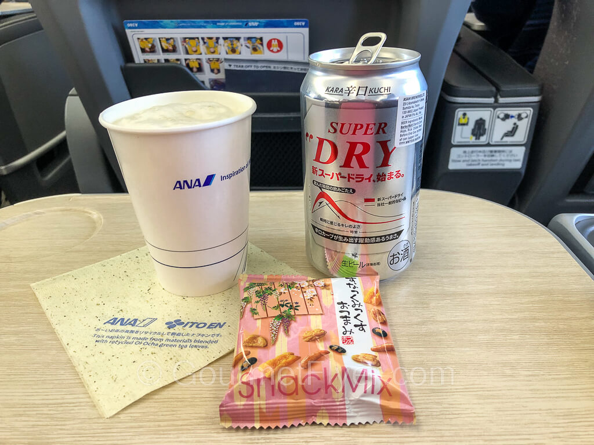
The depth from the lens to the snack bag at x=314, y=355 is 272 mm.
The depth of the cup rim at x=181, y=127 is 273 mm.
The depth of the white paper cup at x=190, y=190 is 294 mm.
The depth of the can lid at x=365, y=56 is 313 mm.
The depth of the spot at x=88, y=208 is 425 mm.
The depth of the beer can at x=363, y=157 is 292 mm.
